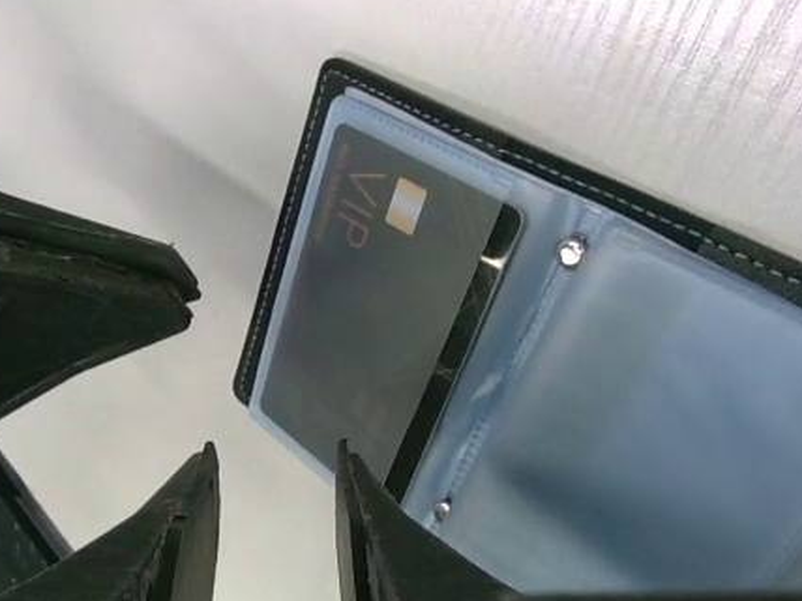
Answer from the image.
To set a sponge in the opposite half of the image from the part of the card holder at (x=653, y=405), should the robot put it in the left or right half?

left

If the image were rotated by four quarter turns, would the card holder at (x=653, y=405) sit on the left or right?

right

